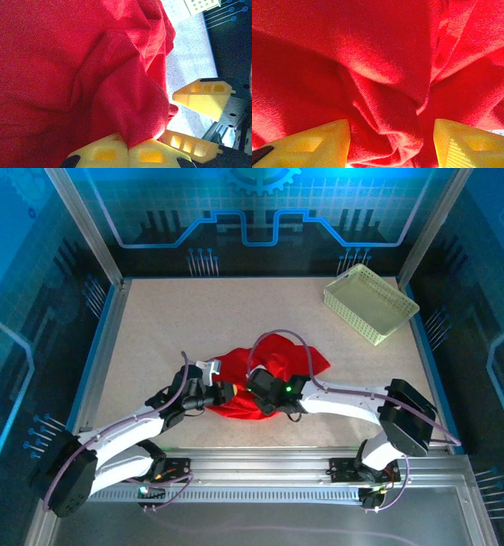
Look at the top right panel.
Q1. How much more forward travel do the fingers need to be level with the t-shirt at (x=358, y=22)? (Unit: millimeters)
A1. 13 millimeters

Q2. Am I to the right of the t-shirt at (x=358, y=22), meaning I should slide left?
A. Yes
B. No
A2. A

